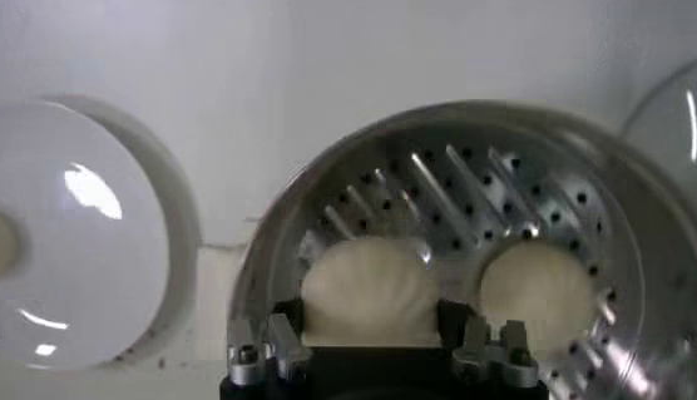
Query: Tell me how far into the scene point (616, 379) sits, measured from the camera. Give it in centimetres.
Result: The camera is 30.2 cm from point (616, 379).
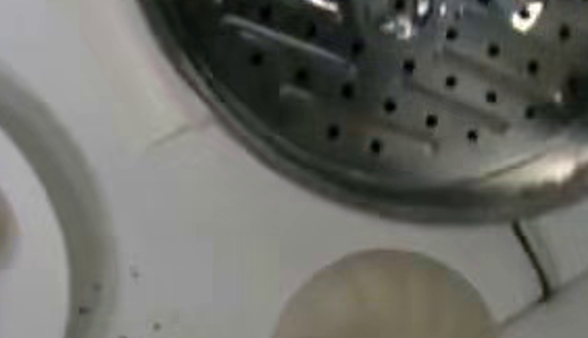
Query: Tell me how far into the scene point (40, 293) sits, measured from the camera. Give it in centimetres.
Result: The camera is 52.2 cm from point (40, 293).
